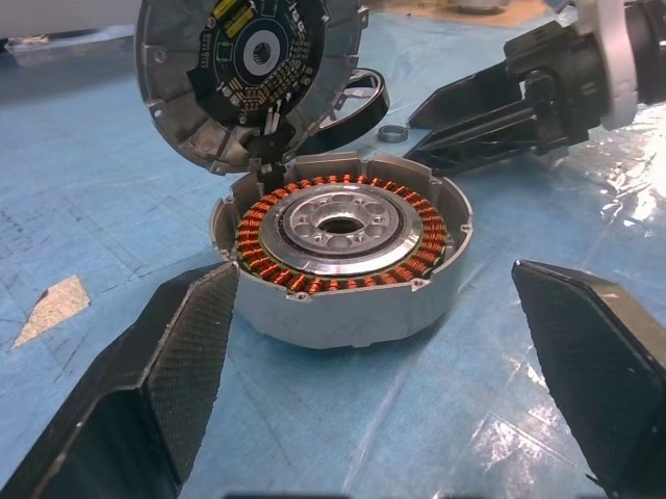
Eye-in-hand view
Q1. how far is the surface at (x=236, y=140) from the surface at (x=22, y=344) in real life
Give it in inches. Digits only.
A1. 4.3

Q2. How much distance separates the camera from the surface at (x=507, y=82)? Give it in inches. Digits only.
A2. 10.0

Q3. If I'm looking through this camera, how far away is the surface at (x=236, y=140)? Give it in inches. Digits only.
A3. 6.5

